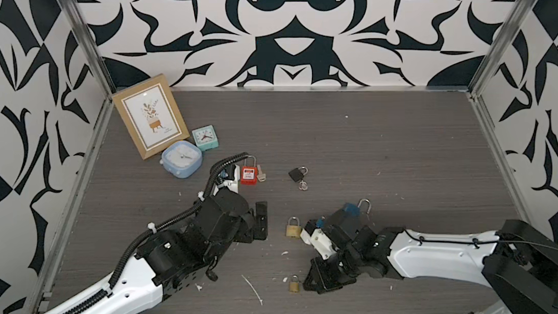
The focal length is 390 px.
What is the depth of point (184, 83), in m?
1.27
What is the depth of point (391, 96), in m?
1.26
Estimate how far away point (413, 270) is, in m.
0.62
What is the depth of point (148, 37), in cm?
113.5
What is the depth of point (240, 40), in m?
1.15
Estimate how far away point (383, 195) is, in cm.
100.8
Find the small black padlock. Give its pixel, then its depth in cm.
(297, 174), 103.4 cm
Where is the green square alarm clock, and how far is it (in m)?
(205, 138), 1.093 m
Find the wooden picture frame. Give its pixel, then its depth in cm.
(153, 118), 104.7 cm
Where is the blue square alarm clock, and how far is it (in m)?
(179, 159), 1.027 m
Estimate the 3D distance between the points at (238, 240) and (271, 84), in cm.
68.2
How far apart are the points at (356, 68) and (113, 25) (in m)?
0.74
